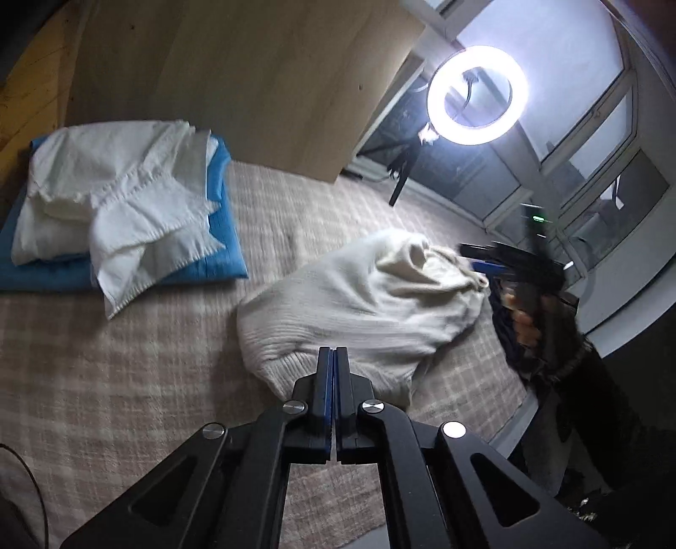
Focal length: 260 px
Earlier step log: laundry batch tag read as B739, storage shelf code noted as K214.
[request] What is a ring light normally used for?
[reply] It is used to give even lighting for photos or video.
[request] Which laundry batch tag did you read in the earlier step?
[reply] The laundry batch tag was B739.
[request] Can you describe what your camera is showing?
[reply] My gripper is over a checked cloth holding a crumpled cream knitted garment and a folded pile of white and blue fabric, with a lit ring light by the windows and a person's hand holding a black device at the right.
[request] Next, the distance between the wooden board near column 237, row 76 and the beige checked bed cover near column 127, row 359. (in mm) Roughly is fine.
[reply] 388
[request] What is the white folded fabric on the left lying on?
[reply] A blue folded fabric
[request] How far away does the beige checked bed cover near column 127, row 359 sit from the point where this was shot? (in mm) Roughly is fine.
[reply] 146
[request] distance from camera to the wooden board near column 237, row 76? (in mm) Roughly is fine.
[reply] 278
